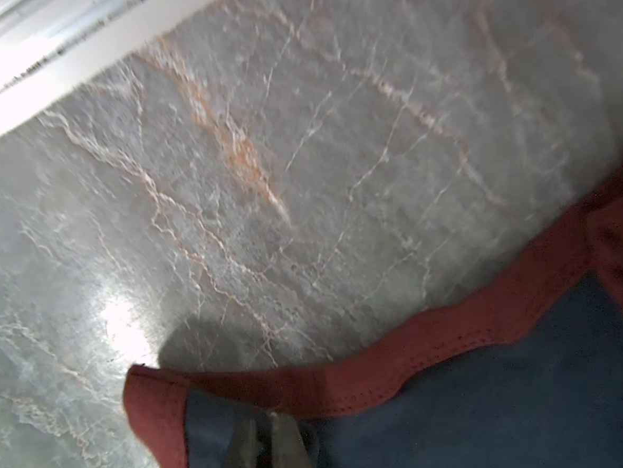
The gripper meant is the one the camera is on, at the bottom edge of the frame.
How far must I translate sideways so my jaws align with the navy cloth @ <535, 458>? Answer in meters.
Measured sideways from the fingers, the position of the navy cloth @ <535, 458> is 0.087 meters right.
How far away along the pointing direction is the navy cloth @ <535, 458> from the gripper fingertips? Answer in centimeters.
The forward distance from the fingertips along the approach axis to the navy cloth @ <535, 458> is 1.0 centimeters.
